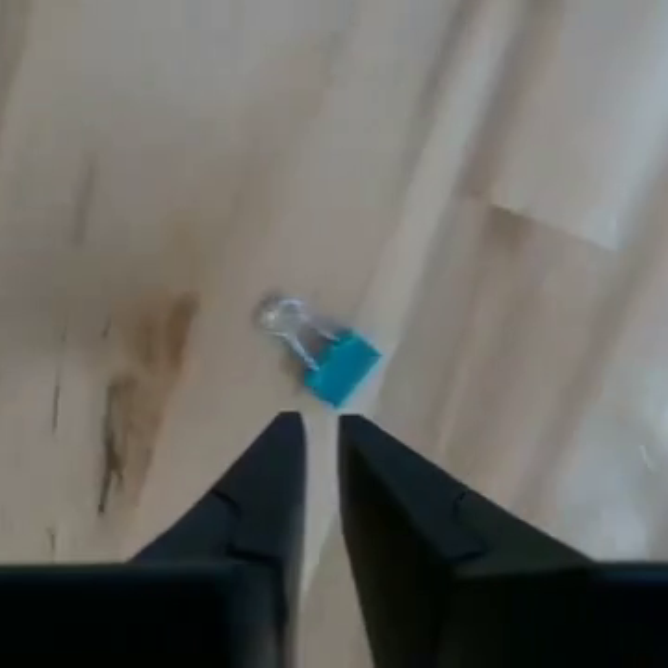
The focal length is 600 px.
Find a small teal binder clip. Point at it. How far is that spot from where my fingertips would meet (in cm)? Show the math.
Where the fingertips would meet: at (330, 436), depth ≈ 10.9 cm
Small teal binder clip: at (336, 353), depth ≈ 13.1 cm
Forward = object depth - fingertip depth = 13.1 - 10.9 = 2.2 cm
Right of the fingertips ≈ 0.4 cm
Down from the fingertips ≈ -1.4 cm
Total distance = sqrt(forward^2 + right^2 + down^2) = sqrt(2.2^2 + 0.4^2 + (-1.4)^2) = 2.6 cm
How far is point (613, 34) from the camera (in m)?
0.129
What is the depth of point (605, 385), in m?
0.148
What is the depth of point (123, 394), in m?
0.126
